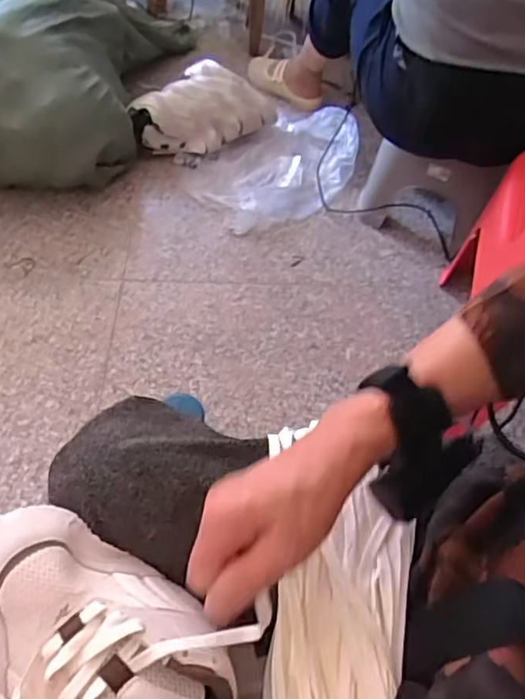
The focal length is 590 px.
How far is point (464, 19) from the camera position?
0.85 m

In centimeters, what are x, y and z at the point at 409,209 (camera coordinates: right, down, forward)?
(31.4, -30.1, 126.2)

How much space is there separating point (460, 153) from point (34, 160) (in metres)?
0.80

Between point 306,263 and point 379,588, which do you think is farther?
point 306,263

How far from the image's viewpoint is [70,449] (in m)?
0.46

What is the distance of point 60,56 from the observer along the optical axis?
1.13 meters

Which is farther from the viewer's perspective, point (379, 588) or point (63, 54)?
point (63, 54)

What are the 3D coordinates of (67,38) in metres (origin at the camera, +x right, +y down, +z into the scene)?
(-0.391, -0.625, 1.138)

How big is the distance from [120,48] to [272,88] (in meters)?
0.40

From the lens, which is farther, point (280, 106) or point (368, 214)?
point (280, 106)

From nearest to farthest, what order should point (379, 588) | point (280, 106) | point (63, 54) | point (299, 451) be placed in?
point (299, 451) < point (379, 588) < point (63, 54) < point (280, 106)

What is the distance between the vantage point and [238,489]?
353 millimetres

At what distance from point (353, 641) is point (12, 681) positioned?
0.700 feet

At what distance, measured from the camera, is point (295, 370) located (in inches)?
40.81

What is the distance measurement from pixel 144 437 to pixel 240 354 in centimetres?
60.3

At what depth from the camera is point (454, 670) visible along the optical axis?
32.0cm

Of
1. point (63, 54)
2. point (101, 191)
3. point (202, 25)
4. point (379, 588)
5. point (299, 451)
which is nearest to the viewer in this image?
point (299, 451)

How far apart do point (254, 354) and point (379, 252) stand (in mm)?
373

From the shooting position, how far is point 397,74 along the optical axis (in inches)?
38.28

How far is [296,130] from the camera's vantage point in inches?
54.81

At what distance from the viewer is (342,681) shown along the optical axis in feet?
1.22

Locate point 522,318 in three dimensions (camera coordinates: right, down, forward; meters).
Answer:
(0.155, -0.019, 0.360)

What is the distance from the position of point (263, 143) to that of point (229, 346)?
56.9 centimetres
